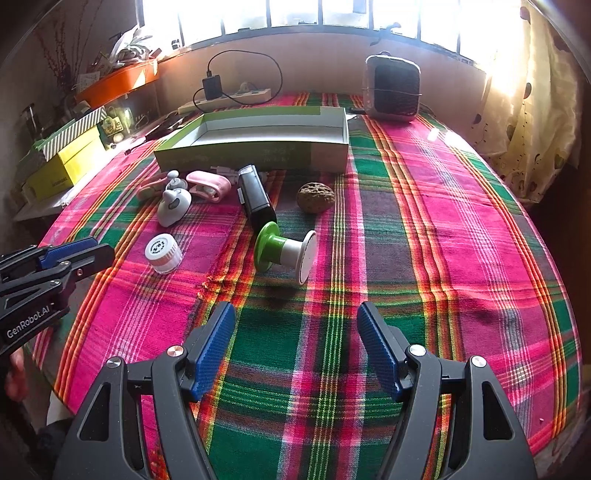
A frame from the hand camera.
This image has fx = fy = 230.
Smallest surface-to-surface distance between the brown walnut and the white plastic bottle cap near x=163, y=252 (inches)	3.9 inches
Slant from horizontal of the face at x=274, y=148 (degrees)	90 degrees
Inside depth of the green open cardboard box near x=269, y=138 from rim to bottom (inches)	1.3 inches
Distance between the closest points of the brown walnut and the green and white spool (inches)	1.6 inches
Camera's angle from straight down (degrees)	43 degrees
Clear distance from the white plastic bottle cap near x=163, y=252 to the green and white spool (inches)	2.6 inches
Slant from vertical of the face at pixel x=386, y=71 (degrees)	11 degrees
